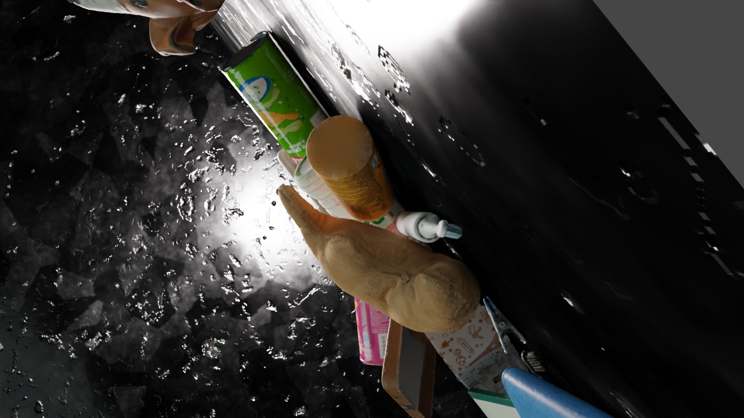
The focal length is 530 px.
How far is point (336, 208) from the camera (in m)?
0.61
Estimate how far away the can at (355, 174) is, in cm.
51.0
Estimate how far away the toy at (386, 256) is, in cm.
52.9
